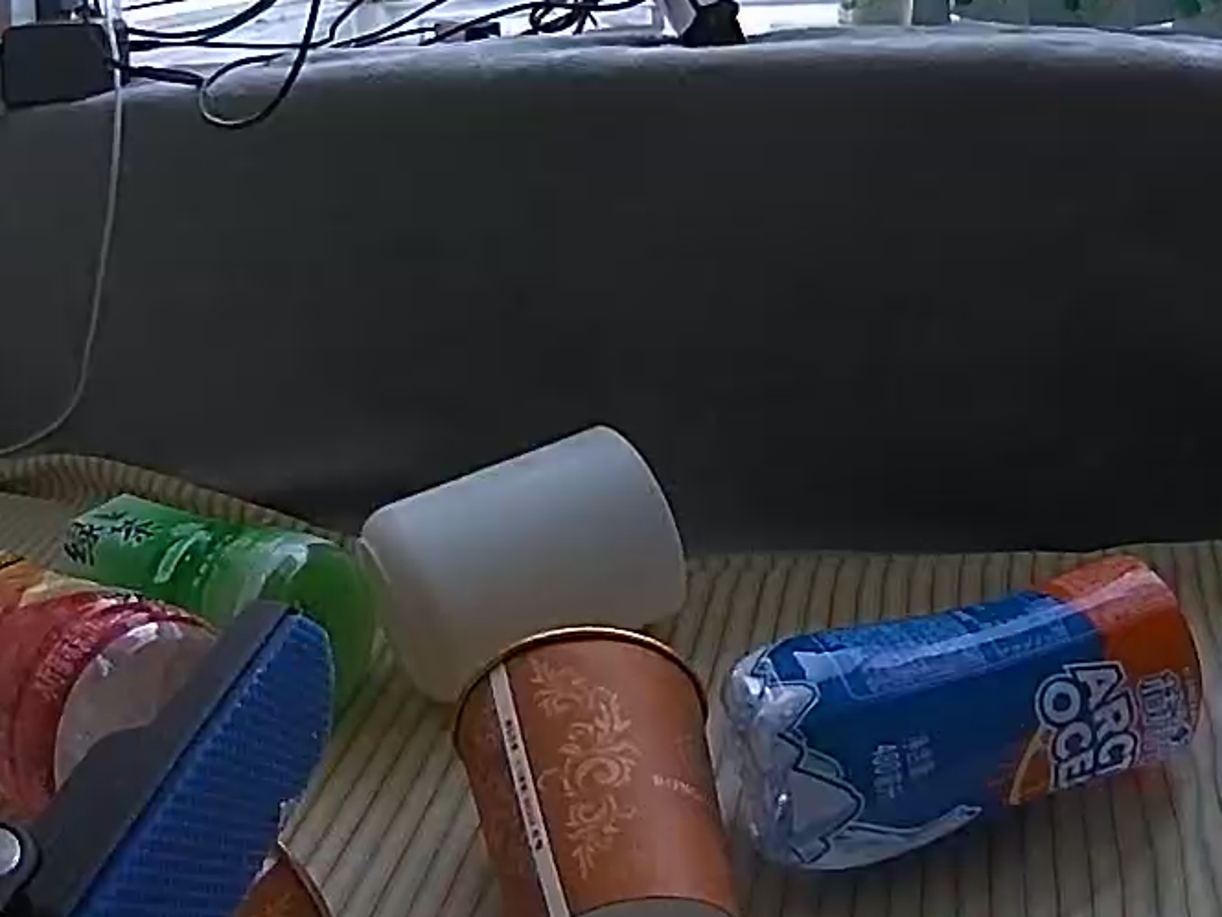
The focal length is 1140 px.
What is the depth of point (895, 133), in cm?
43.7
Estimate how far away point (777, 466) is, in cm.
47.8
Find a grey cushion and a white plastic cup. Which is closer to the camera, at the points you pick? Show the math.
Grey cushion: at (871, 282), depth ≈ 45.3 cm
White plastic cup: at (543, 540), depth ≈ 35.0 cm
Comparison: 35.0 < 45.3
Closer: white plastic cup
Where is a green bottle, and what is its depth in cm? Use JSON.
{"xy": [175, 557], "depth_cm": 33.6}
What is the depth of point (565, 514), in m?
0.357
